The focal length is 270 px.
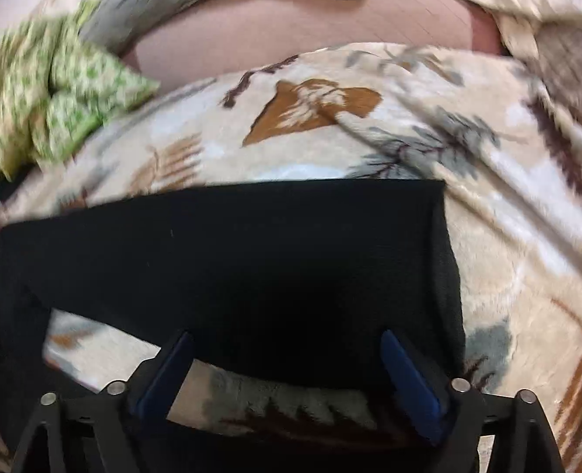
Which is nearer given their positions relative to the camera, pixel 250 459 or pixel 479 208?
pixel 250 459

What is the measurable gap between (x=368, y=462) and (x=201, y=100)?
0.407 m

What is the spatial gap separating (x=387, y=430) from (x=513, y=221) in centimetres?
13.6

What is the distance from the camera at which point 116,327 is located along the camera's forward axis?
14.6 centimetres

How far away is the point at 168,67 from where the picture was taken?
412 mm

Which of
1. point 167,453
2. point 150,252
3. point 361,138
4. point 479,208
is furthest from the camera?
point 361,138

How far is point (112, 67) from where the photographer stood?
1.141 feet

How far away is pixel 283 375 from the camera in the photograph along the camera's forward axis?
0.112m

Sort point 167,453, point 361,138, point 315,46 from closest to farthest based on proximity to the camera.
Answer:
point 167,453 < point 361,138 < point 315,46

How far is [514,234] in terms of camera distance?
0.389 ft

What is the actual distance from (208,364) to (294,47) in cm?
46.1

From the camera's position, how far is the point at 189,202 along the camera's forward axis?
0.600 ft

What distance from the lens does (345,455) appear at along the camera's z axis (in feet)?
0.278

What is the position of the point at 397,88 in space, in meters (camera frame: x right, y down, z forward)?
(0.105, -0.149, 0.224)

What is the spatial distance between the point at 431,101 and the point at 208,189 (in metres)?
0.204

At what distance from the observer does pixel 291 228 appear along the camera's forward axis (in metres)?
0.148

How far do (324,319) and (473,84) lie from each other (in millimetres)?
315

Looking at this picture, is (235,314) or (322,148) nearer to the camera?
(235,314)

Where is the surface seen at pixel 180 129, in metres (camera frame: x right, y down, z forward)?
(-0.130, -0.131, 0.286)

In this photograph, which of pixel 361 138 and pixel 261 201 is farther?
pixel 361 138

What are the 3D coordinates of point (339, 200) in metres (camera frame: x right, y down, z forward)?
(0.028, -0.021, 0.151)

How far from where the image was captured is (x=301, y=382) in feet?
0.359

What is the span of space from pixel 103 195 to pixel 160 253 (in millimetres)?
162
